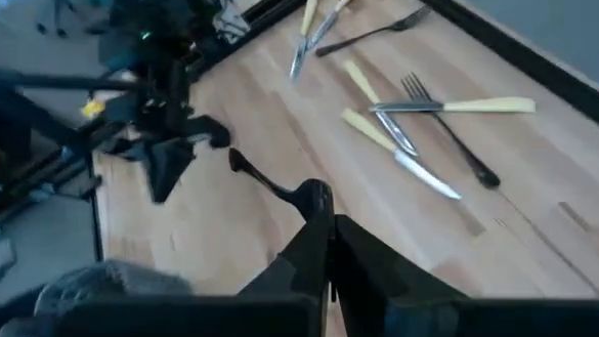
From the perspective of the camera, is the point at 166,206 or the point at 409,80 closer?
the point at 409,80

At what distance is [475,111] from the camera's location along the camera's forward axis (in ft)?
1.50

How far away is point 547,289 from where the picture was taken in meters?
0.34

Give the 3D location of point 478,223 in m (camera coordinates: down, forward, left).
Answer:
(0.066, 0.394, -0.214)

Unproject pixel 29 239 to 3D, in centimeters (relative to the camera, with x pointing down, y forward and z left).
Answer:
(38.0, 177.2, 145.3)

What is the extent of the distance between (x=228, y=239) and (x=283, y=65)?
1.124ft

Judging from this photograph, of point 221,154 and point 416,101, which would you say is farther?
point 221,154

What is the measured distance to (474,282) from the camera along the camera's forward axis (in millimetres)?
369

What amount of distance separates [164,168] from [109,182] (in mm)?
324

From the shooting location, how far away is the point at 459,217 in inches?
15.96

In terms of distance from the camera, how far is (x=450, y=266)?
0.39 metres

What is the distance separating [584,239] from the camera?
34.9cm

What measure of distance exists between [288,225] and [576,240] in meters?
0.34

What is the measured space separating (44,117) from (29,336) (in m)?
0.47

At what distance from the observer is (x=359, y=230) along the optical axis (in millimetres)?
91

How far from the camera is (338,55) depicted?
59.9cm

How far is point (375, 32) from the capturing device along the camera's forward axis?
593mm

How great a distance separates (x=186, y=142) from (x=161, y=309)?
432 millimetres

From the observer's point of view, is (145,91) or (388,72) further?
(388,72)

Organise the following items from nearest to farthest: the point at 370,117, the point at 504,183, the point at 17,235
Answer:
the point at 504,183 → the point at 370,117 → the point at 17,235

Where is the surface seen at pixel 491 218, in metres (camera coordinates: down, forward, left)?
(0.060, 0.392, -0.229)

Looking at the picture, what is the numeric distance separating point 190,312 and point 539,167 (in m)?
0.47

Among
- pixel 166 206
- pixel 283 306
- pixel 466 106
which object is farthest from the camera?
pixel 166 206
